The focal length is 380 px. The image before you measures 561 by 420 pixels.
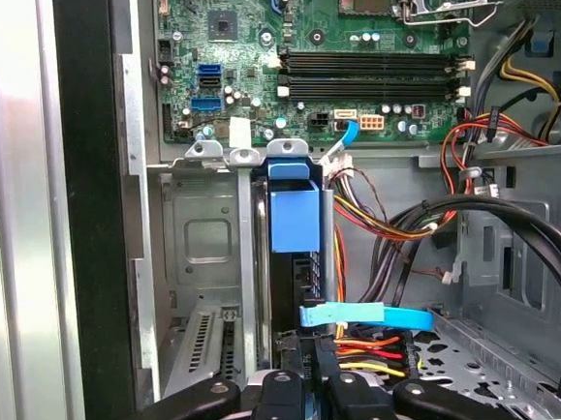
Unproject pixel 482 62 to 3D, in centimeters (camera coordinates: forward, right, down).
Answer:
(32.7, 17.4, -12.7)

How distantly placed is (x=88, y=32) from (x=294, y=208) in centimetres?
10.2

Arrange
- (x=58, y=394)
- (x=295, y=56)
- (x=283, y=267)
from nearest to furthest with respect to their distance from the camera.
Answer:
(x=283, y=267)
(x=295, y=56)
(x=58, y=394)

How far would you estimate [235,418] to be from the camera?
103 mm

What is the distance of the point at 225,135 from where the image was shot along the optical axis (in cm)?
29.8

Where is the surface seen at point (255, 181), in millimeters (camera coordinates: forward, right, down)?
(172, -11, -13)

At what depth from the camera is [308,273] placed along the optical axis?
174 millimetres

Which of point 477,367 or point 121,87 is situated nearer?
point 121,87

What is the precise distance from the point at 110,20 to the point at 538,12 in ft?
1.027

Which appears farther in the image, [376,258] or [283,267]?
[376,258]

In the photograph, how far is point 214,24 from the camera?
29.3 centimetres

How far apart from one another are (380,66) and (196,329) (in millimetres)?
246

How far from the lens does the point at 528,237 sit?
0.231 m

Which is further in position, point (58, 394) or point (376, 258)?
point (58, 394)

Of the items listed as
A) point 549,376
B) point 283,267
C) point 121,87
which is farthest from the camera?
point 549,376

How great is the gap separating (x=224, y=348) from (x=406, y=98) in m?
0.235

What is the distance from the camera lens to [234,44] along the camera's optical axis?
0.297 meters

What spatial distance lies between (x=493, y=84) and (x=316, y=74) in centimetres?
16.1

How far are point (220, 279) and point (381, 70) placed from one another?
216 mm

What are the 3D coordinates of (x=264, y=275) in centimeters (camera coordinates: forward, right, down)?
(17.3, -0.7, 3.0)

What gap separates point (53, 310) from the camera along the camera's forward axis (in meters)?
0.319

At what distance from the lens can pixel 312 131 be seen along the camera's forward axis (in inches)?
12.09

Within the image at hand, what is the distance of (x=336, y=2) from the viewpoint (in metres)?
0.303
